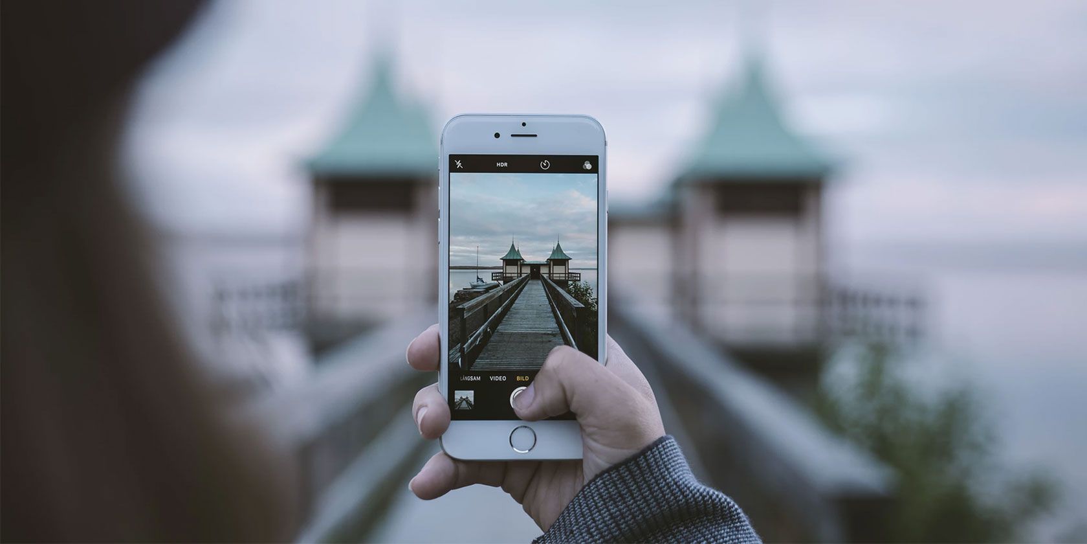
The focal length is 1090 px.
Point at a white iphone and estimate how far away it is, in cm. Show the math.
Location: (516, 274)
Edges: (500, 457), (529, 118)
Size in the image = √((529 - 500)² + (457 - 118)²) = 340 px
True size ≈ 13.6 cm
Depth = focal length · true size / size in the image = 1090 · 13.6 / 340 = 43.6 cm
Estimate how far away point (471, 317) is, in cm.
44.2
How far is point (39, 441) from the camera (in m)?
0.595
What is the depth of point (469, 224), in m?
0.438
